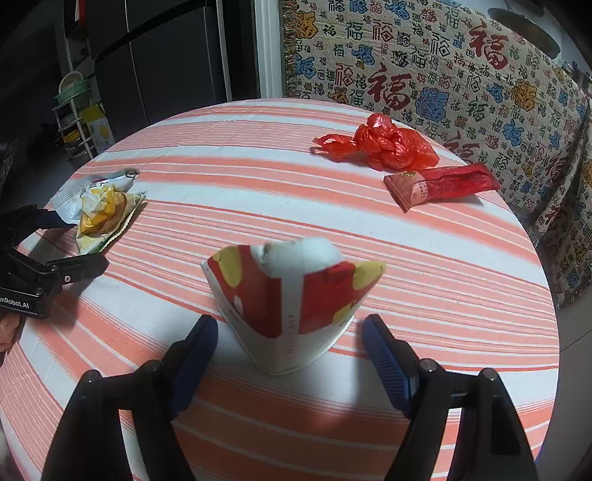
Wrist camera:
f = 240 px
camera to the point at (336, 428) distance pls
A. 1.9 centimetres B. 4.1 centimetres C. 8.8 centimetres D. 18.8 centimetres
C
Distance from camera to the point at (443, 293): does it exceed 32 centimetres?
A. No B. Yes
A
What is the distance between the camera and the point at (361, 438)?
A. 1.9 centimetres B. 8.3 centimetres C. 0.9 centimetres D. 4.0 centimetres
B
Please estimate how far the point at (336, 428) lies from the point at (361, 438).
1.4 centimetres.
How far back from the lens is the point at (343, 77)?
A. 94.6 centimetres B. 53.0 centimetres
B
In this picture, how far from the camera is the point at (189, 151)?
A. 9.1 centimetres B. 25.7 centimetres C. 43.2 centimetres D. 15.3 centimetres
B
